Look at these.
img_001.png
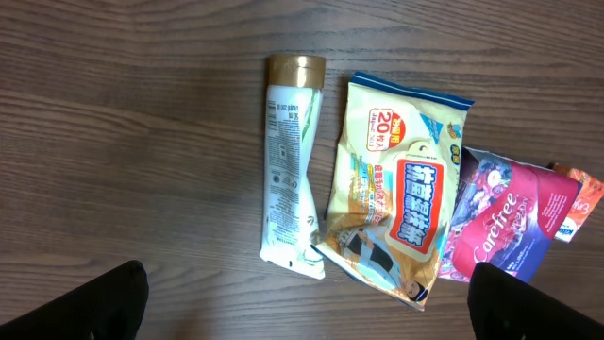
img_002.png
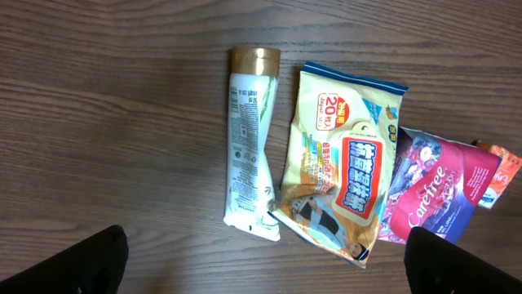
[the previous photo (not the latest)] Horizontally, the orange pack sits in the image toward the right.
